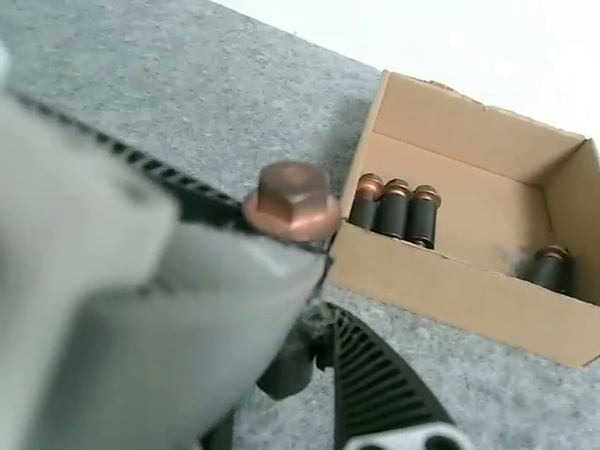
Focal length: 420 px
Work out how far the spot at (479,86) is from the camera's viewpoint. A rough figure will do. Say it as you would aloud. thirty-eight centimetres
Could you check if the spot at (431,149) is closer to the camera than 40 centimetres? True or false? true
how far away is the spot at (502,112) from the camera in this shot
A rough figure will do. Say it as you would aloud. twenty-nine centimetres
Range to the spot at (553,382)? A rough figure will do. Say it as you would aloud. twenty-two centimetres
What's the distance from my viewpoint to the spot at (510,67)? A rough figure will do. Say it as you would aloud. thirty-six centimetres
